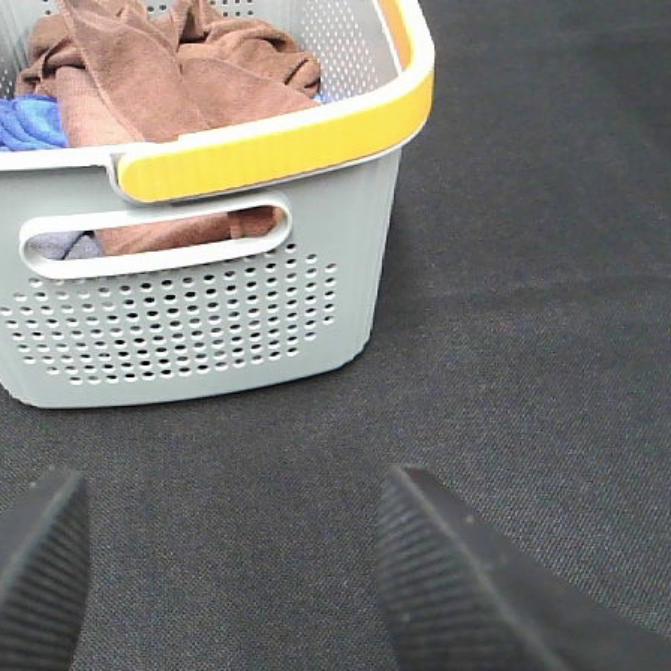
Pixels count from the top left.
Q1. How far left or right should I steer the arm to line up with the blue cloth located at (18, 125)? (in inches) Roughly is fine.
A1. Taken left-right from the claw, the blue cloth located at (18, 125) is located 5 in to the left.

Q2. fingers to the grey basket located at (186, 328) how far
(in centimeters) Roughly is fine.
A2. The grey basket located at (186, 328) is located 27 cm from the end effector's fingertips.

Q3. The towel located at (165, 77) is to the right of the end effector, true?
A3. nope

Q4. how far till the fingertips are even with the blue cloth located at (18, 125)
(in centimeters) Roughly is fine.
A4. The gripper's remaining advance to be level with the blue cloth located at (18, 125) is 42 cm.

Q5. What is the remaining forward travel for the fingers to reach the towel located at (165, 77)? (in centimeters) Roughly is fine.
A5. The approach depth from the fingertips to the towel located at (165, 77) is about 43 cm.

